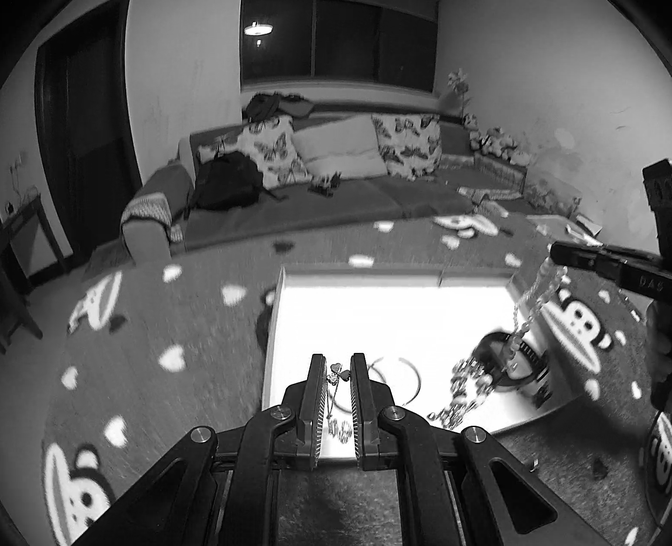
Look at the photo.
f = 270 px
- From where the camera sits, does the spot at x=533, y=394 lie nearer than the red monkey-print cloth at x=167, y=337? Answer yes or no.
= Yes
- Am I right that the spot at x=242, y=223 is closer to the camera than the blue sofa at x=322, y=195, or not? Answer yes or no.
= Yes
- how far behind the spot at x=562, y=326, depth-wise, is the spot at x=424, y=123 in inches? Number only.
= 56.6
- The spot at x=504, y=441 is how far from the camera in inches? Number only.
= 6.4
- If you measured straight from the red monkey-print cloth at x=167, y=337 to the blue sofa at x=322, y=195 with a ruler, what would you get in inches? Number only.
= 48.1
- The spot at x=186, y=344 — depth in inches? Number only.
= 9.3
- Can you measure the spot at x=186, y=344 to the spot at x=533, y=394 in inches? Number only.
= 14.4
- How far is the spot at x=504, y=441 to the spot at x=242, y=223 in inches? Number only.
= 45.4
